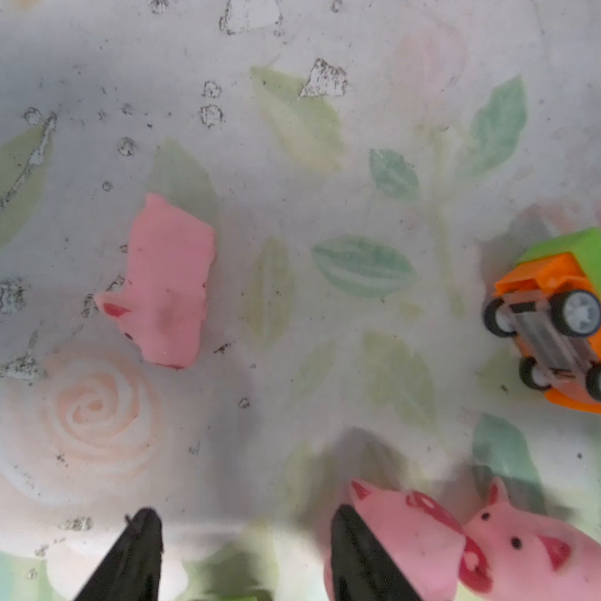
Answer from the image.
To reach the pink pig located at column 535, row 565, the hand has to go right.
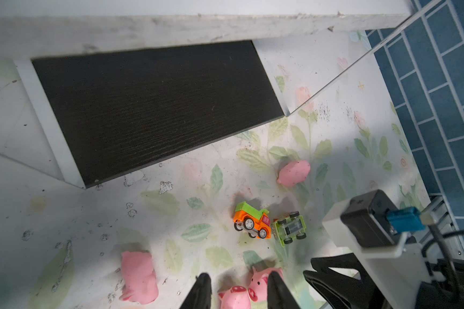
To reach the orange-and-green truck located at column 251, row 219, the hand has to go right.
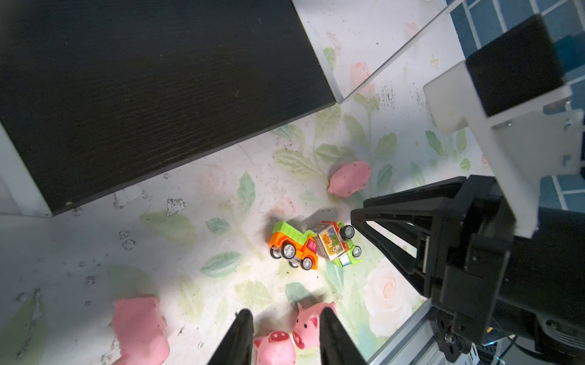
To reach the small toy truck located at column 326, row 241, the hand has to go right.
